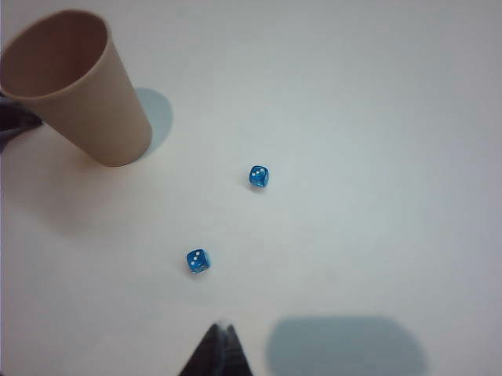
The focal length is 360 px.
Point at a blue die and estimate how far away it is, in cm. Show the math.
Pixel: (198, 258)
Edges: (195, 250), (202, 271)
Size in the image = √((202 - 195)² + (271 - 250)²) = 22 px
Real size ≈ 1.5 cm
Distance = focal length · real size / size in the image = 360 · 1.5 / 22 = 24.5 cm
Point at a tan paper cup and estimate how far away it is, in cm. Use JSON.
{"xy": [61, 66], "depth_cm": 25.8}
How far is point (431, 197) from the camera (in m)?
0.244
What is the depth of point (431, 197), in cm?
24.4
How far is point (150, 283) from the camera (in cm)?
24.1
